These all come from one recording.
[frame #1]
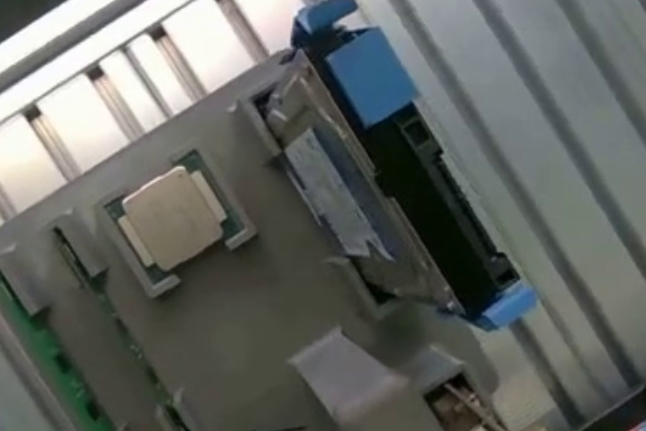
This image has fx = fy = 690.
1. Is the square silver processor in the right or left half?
left
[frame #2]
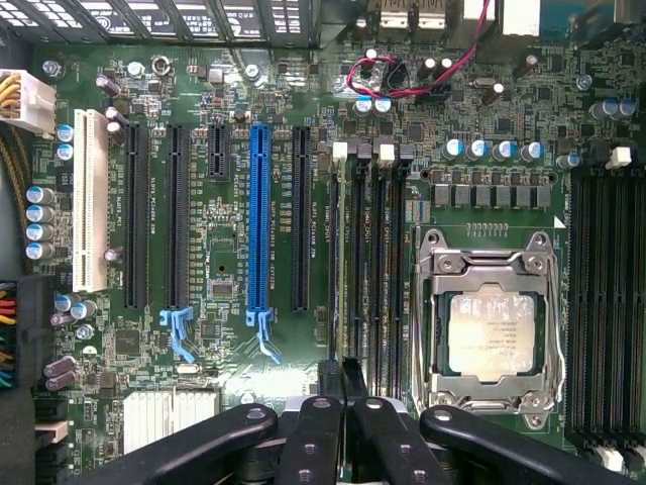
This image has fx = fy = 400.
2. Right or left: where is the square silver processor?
right
